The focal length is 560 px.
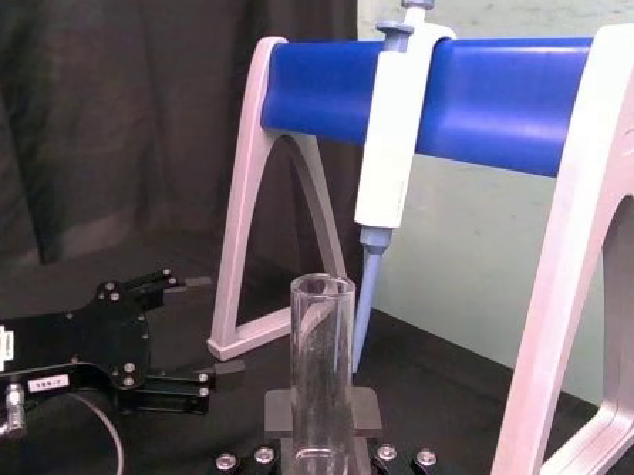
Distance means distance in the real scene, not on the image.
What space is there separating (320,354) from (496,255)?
0.732 metres

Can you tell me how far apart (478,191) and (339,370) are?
718 mm

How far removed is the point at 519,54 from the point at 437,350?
300 mm

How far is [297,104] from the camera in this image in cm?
43.1

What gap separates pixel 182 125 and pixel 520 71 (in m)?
0.573

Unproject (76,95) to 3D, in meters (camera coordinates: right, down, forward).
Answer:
(-0.304, -0.179, 0.683)

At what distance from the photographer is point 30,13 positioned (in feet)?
2.030

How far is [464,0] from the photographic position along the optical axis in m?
0.742

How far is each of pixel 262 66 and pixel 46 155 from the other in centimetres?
37.2

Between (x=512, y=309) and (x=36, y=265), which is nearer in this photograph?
(x=36, y=265)

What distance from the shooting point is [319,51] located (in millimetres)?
414

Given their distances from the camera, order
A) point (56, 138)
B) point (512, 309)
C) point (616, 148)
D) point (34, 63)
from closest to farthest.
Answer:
point (616, 148) → point (34, 63) → point (56, 138) → point (512, 309)

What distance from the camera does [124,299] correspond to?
357 millimetres

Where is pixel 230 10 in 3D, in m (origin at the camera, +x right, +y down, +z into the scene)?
(-0.120, -0.315, 0.763)

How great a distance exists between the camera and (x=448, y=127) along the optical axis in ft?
1.088

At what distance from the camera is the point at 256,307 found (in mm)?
614

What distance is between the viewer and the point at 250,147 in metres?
0.469

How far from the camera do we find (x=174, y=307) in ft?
1.968

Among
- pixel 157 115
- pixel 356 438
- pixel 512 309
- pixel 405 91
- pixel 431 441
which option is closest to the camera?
pixel 356 438

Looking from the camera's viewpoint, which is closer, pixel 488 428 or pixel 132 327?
pixel 132 327

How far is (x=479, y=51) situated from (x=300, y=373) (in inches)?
9.47

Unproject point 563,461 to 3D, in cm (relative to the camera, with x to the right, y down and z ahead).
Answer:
(15.9, 14.5, 37.4)

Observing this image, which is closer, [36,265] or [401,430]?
[401,430]
